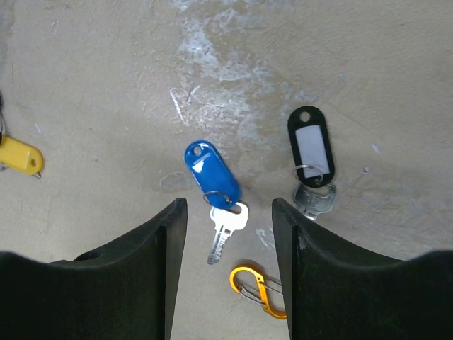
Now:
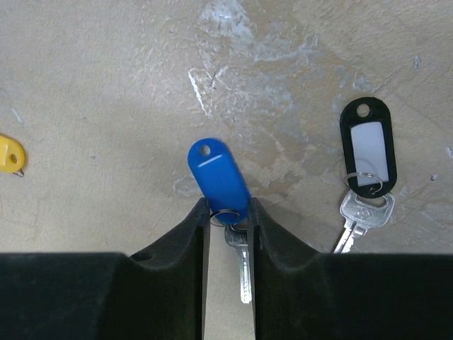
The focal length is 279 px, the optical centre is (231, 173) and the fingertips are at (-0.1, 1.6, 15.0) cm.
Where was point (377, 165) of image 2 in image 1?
[319, 160]
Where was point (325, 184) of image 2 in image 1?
[280, 177]
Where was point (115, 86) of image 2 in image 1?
[114, 102]
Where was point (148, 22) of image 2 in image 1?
[139, 54]
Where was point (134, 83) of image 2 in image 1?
[129, 100]
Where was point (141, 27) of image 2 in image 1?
[134, 58]
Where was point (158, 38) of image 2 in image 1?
[147, 65]
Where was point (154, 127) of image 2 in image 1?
[144, 135]
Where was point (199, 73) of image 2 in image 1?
[178, 91]
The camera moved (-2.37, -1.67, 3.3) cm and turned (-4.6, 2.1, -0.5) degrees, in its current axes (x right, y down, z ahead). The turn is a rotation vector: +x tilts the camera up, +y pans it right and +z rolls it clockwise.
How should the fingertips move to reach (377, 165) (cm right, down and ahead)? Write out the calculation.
Match in image 1: (319, 160)
Lens distortion: small
Without the rotation = (319, 160) rotated by (4.6, -2.1, 0.5) degrees = (309, 138)
Shift in x = 309 - 377 = -68 px
Pixels from centre = 309 - 231 = 78 px
Depth = (focal length · move right - pixels from centre · move ahead) / shift = (279 · (-2.37) - 78 · 3.3) / (-68) = (-661.23 - 257.4) / (-68) = -918.63 / (-68) = 13.5 cm
Right of the camera = (x - centre x) · depth / focal length = (377 - 231) · 13.5 / 279 = 7.1 cm
Down from the camera = (y - centre y) · depth / focal length = (165 - 173) · 13.5 / 279 = -0.4 cm
From the fingertips = (right, down, depth) - fingertips = (7.1, -0.4, 13.5) - (-0.1, 1.6, 15.0) = (7.2, -2.0, -1.5) cm
If I closed now, would that point be between the fingertips? no
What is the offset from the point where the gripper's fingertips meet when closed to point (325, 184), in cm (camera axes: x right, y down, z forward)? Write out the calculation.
Match in image 1: (280, 177)
Lens distortion: small
Without the rotation = (280, 177) rotated by (4.6, -2.1, 0.5) degrees = (270, 155)
Shift in x = 270 - 325 = -55 px
Pixels from centre = 270 - 231 = 39 px
Depth = (focal length · move right - pixels from centre · move ahead) / shift = (279 · (-2.37) - 39 · 3.3) / (-55) = (-661.23 - 128.7) / (-55) = -789.93 / (-55) = 14.4 cm
Right of the camera = (x - centre x) · depth / focal length = (325 - 231) · 14.4 / 279 = 4.9 cm
Down from the camera = (y - centre y) · depth / focal length = (184 - 173) · 14.4 / 279 = 0.6 cm
From the fingertips = (right, down, depth) - fingertips = (4.9, 0.6, 14.4) - (-0.1, 1.6, 15.0) = (5.0, -1.0, -0.6) cm
If I closed now, would that point be between the fingertips? no
